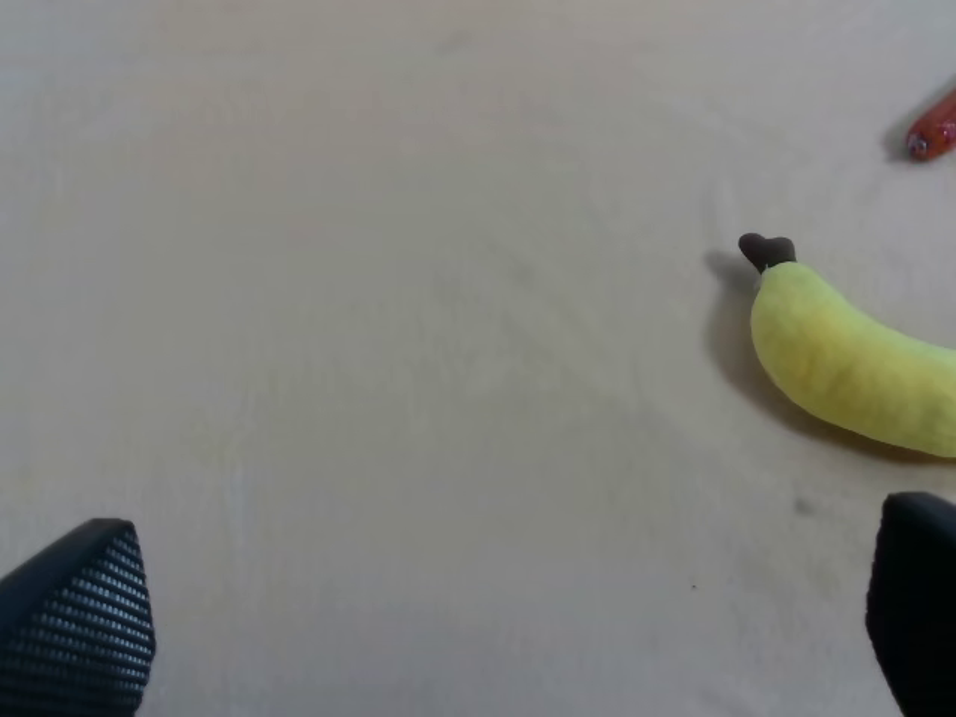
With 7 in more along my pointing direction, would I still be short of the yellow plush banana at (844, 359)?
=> Yes.
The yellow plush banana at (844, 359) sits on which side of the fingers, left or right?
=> For the yellow plush banana at (844, 359), it's right.
